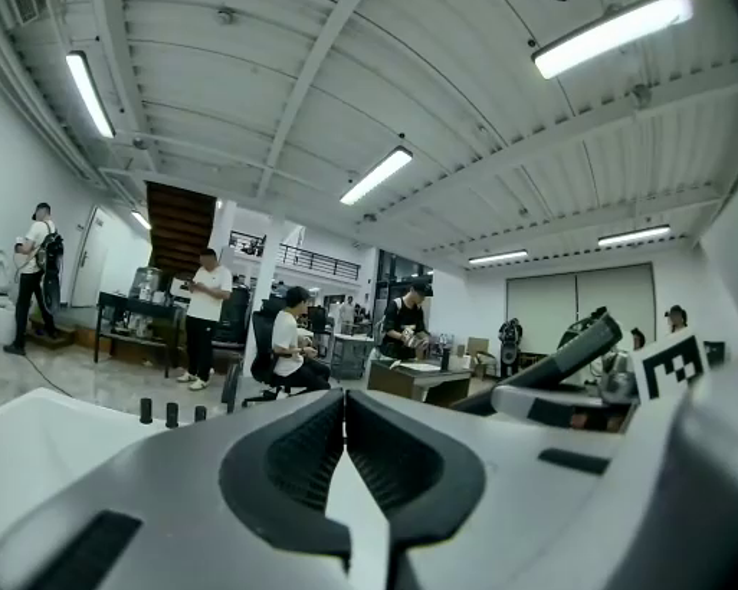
### Where along the depth axis is the spot at pixel (394, 104), counting from the camera? Round it.
around 1.5 m

### Where along the depth axis is the spot at pixel (504, 236), counting from the camera? Round it.
around 3.8 m

### Where along the depth axis is the spot at pixel (511, 287), counting from the camera? Round it.
around 5.4 m

### Where along the depth axis is the spot at pixel (350, 137), counting from the camera? Round it.
around 2.0 m

